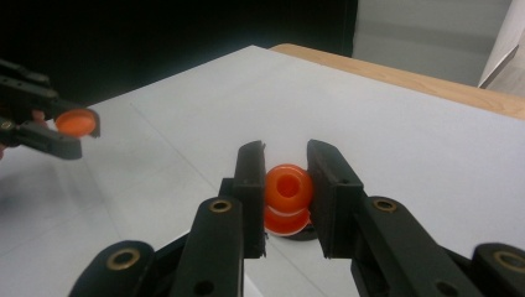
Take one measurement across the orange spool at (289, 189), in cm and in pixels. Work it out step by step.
Actual size ≈ 2.4 cm
Edges: (289, 165), (289, 234)
Size in pixels = 234 - 165 = 69 px
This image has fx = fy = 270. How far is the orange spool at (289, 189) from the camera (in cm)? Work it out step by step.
Distance = focal length * actual size / size in pixels = 270 * 2.4 / 69 = 9.4 cm
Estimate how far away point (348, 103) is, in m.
0.363
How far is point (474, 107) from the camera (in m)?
0.325
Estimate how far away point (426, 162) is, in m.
0.262
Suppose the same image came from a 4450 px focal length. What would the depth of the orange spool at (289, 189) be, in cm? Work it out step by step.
Distance = focal length * actual size / size in pixels = 4450 * 2.4 / 69 = 154.8 cm
